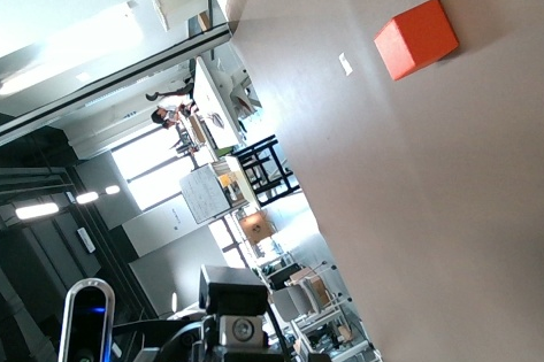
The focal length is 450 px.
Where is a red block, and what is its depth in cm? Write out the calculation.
Position in the image: (418, 36)
Edge pixels: (402, 12), (428, 65)
Span in the image = √((428 − 402)² + (65 − 12)²) = 59 px
Real span ≈ 5.3 cm
Distance = focal length × real span / span in the image = 450 × 5.3 / 59 = 40.4 cm
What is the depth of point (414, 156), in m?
0.591
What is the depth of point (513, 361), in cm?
59.4
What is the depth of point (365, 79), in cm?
62.2
